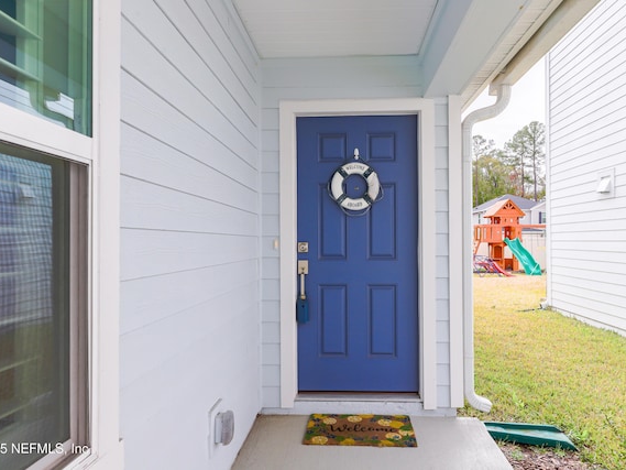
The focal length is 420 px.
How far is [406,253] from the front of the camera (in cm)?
279

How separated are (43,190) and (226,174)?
1218 mm

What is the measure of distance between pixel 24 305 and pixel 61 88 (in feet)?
1.41

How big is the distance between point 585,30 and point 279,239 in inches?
199

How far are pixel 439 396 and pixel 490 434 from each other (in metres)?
0.35

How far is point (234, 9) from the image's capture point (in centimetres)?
215

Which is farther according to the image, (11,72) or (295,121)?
(295,121)

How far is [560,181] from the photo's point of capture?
5.67 metres

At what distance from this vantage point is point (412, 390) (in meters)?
2.78

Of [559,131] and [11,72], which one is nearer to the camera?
[11,72]

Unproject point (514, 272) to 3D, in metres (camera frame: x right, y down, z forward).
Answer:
(4.80, 0.89, 9.86)

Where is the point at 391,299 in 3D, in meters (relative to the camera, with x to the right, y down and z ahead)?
(0.53, 0.44, 2.80)

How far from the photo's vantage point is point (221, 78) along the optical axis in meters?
1.94

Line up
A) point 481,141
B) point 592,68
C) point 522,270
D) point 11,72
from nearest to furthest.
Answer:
point 11,72 < point 592,68 < point 522,270 < point 481,141

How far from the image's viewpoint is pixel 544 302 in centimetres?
597

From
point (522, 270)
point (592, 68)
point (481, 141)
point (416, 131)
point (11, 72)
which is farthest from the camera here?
point (481, 141)

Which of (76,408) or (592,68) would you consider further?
(592,68)

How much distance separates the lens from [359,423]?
255 cm

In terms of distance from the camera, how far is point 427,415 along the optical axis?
2.65 meters

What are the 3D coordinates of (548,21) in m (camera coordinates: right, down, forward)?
(1.23, -1.11, 2.16)

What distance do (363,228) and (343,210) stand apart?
7.1 inches

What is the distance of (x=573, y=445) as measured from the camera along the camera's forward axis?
7.74 feet

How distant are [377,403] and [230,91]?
206 cm
